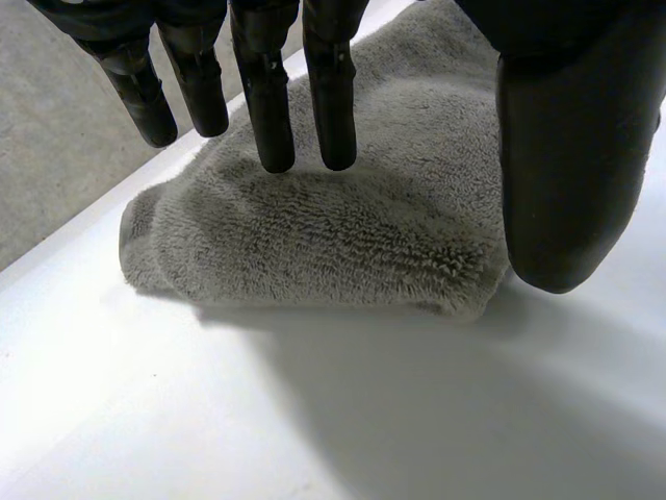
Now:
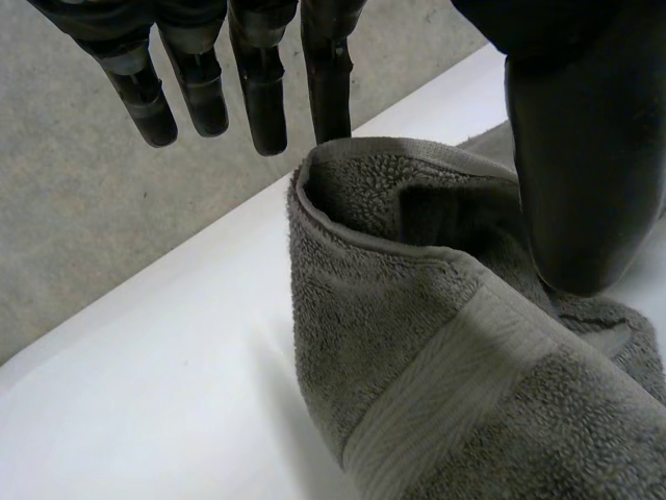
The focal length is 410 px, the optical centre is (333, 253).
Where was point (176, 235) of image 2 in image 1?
[46, 223]
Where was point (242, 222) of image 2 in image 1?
[114, 199]
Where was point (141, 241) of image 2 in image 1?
[1, 232]
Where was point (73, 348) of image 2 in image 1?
out of view
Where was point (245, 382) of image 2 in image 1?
[54, 364]
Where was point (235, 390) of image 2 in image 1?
[42, 374]
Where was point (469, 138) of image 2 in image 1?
hidden
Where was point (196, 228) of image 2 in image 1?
[69, 213]
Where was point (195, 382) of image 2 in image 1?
[6, 374]
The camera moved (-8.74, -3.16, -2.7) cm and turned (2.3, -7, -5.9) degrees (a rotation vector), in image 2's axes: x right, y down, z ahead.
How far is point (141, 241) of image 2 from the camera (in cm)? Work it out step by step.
Match in image 1: (1, 232)
Lens distortion: small
Without the rotation = (1, 232) rotated by (-2.3, 7, 5.9) degrees = (80, 221)
Shift in x = 80 - 141 = -61 px
Pixels from centre = 80 - 333 = -253 px
Depth = (focal length * move right - pixels from centre * move ahead) / shift = (410 * (-8.74) - (-253) * (-2.7)) / (-61) = (-3583.4 - 683.1) / (-61) = -4266.5 / (-61) = 69.9 cm
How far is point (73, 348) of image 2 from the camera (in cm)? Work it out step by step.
Match in image 1: out of view, so can't triangulate
Estimated depth: about 53.5 cm
